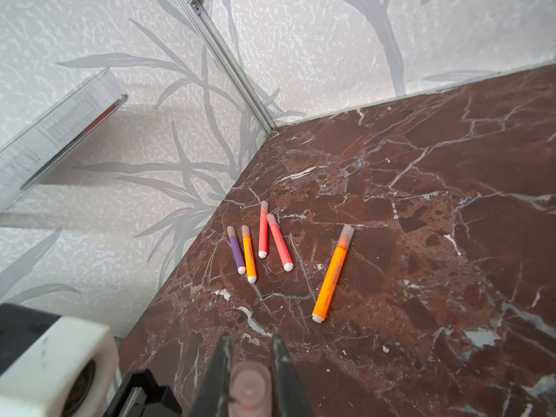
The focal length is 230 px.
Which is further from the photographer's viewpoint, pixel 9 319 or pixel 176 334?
pixel 176 334

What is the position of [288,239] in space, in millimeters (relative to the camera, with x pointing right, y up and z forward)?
(15, -52, 421)

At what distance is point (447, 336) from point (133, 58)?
0.72 metres

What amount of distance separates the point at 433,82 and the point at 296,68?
0.953 ft

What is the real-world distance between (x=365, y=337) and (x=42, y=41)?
72.0cm

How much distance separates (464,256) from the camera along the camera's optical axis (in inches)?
10.82

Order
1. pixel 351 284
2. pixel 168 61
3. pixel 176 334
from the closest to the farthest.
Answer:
pixel 351 284, pixel 176 334, pixel 168 61

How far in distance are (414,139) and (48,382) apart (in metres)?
0.47

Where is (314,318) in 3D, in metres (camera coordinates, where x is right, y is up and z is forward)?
(0.043, -0.129, 0.301)

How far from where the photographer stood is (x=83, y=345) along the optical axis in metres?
0.07

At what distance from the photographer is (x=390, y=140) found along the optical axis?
438mm

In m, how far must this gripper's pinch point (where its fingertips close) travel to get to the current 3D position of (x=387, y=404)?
0.21

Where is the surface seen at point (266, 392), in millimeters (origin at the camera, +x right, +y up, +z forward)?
(-3, -47, 64)

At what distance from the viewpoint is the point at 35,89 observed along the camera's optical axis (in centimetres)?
40.2

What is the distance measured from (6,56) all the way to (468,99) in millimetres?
796

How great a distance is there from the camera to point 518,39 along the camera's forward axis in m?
0.40

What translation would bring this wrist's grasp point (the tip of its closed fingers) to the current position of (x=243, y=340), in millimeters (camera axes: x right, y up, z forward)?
(-40, -132, 249)

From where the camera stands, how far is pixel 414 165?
1.245 feet

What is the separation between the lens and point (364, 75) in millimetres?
536

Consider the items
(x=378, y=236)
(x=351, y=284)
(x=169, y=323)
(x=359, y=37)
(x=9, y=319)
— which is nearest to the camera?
(x=9, y=319)

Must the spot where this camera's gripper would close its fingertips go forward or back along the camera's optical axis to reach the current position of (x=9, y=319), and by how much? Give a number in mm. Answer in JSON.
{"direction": "back", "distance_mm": 20}

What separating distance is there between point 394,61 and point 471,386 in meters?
0.49

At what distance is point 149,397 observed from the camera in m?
0.14

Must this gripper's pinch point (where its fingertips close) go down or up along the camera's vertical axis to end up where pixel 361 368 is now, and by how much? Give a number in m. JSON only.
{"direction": "down", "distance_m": 0.103}

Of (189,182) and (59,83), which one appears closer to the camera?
(59,83)

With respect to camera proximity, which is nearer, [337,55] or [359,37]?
[359,37]

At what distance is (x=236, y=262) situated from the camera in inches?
17.34
